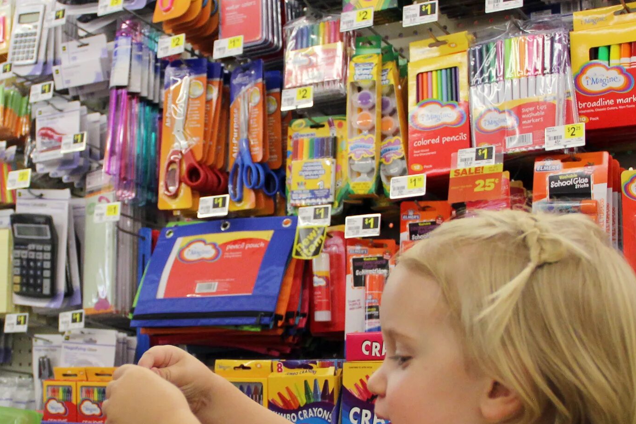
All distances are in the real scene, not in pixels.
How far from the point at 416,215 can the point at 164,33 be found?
3.96 feet

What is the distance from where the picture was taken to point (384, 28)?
2954 millimetres

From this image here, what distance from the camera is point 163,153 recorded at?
281 centimetres

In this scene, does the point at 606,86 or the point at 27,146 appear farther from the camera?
the point at 27,146

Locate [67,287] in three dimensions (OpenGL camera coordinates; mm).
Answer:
(-822, -246, -2975)

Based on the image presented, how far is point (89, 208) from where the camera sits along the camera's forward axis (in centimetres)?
300

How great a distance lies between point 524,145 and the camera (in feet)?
7.52

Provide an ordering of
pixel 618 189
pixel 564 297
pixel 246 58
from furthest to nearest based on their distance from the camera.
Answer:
pixel 246 58 > pixel 618 189 > pixel 564 297

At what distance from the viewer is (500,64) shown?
2388 mm

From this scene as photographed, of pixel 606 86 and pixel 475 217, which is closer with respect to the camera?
pixel 475 217

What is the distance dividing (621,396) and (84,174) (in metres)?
2.55

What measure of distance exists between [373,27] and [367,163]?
0.61 metres

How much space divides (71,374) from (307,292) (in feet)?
2.22

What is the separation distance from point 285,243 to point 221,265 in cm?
19

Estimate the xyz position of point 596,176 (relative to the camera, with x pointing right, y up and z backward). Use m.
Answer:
(0.63, 0.08, -2.16)

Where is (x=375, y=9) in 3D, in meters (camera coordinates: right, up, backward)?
(0.15, 0.54, -2.57)

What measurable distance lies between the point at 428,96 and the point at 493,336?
64.4 inches

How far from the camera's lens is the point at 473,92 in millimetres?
2387

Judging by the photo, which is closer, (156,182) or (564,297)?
(564,297)

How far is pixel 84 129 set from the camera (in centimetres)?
309

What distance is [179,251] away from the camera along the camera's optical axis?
2.66 meters

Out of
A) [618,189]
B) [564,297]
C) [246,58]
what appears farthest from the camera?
[246,58]

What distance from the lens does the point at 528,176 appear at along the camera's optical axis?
8.18ft
